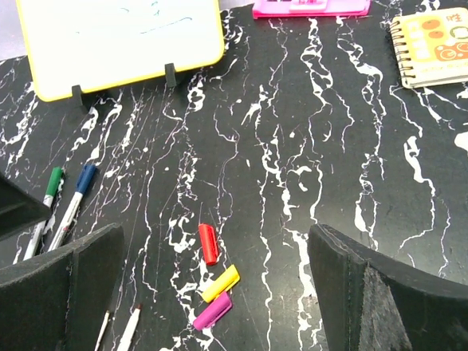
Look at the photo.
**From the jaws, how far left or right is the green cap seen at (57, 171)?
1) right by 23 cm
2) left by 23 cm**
2

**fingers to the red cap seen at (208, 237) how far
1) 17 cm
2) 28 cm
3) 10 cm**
1

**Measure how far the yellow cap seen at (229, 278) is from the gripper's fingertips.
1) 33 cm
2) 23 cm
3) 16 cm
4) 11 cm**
3

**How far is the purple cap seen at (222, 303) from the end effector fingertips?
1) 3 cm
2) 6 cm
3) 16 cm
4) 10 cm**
3

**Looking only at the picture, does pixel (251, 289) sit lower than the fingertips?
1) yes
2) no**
1

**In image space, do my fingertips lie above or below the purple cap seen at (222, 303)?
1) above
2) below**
1

